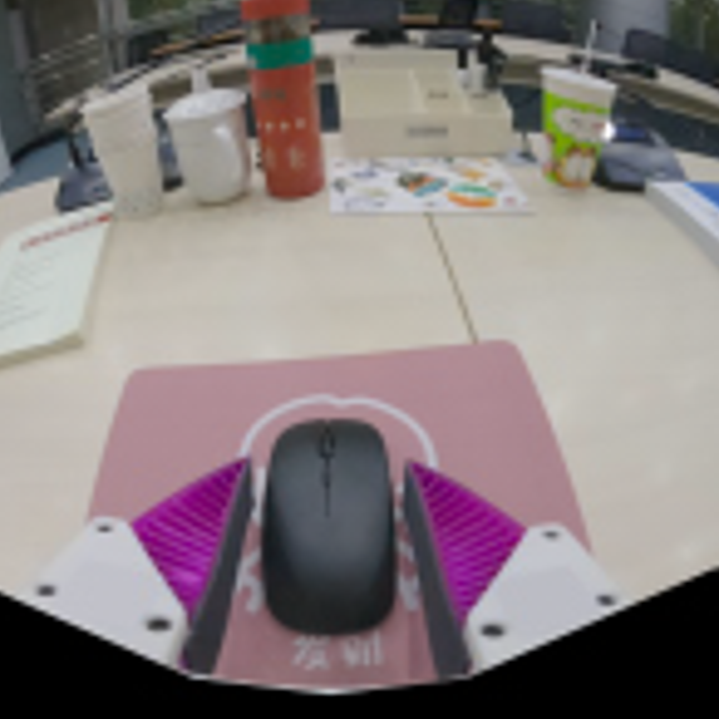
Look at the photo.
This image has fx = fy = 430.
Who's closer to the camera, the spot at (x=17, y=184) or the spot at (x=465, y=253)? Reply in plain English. The spot at (x=465, y=253), by the look of it.
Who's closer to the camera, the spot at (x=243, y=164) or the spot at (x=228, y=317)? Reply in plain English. The spot at (x=228, y=317), by the look of it.
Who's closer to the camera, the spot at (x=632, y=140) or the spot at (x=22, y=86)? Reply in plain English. The spot at (x=632, y=140), by the look of it.
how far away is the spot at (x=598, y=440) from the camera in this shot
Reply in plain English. I'd estimate 22.0 centimetres.
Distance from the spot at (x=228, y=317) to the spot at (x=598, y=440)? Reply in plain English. 26.0 centimetres
